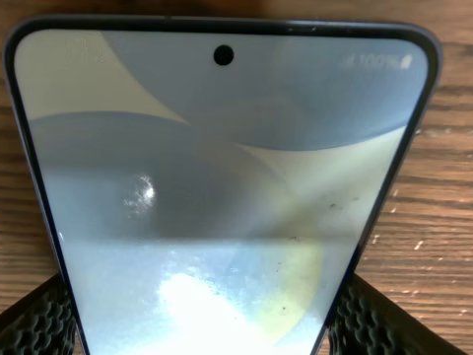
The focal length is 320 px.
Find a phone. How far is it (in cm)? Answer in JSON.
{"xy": [218, 129], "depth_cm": 6.1}
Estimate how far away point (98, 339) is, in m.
0.10
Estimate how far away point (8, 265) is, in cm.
9.6
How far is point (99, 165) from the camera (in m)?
0.07
